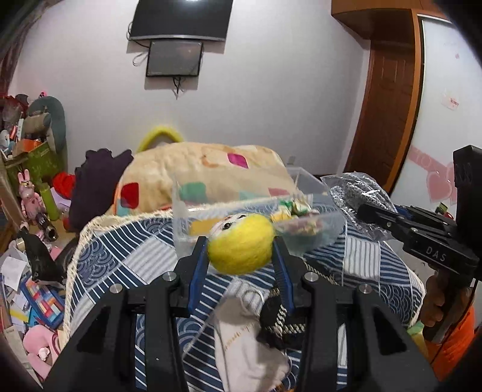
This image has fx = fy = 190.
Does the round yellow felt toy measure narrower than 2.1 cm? No
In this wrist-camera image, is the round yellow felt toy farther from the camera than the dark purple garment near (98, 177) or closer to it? Closer
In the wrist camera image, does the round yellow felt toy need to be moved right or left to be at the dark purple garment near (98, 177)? Left
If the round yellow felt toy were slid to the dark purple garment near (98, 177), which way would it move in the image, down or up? Up
